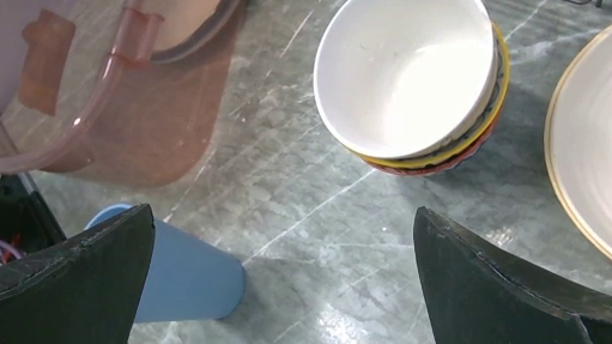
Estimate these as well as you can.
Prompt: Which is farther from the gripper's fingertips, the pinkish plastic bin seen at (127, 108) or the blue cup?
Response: the pinkish plastic bin

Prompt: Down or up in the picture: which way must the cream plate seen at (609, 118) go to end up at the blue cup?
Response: down

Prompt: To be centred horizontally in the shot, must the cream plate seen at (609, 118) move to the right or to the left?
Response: left

